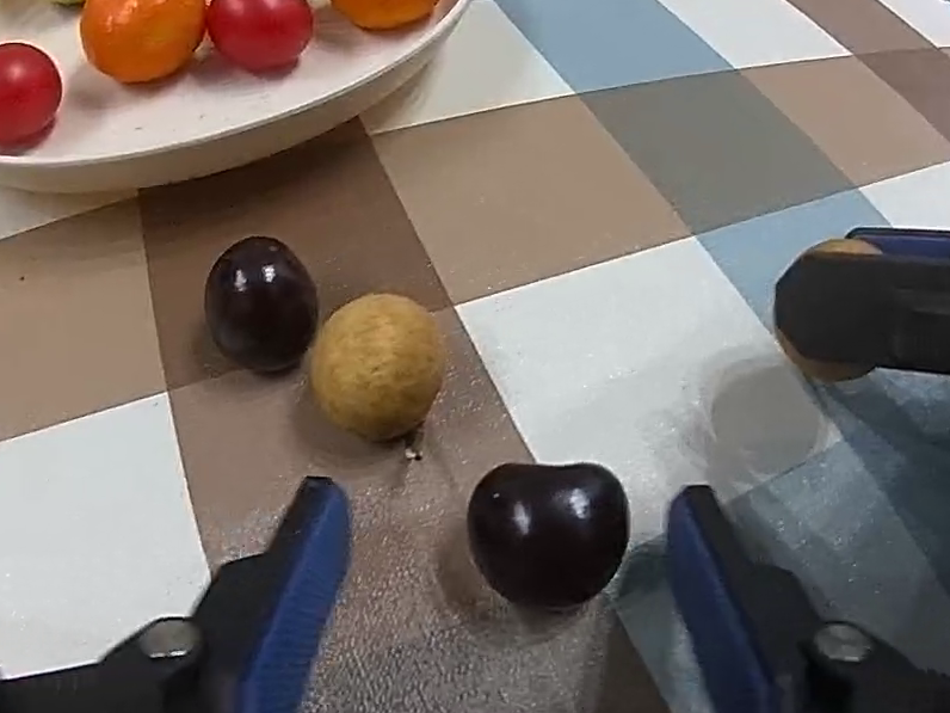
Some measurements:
The cream plate seen at (145,127) stays put; if you carried the yellow fruit seen at (377,363) there, would you move it right or left across the image? Answer in JSON. Answer: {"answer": "left"}
Is the width of the yellow fruit seen at (377,363) over 2 inches? Answer in JSON. Answer: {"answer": false}
Imagine the robot picked up the yellow fruit seen at (377,363) and placed it at the cream plate seen at (145,127). Would it have moved the object closer to the camera or farther from the camera? Answer in JSON. Answer: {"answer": "farther"}
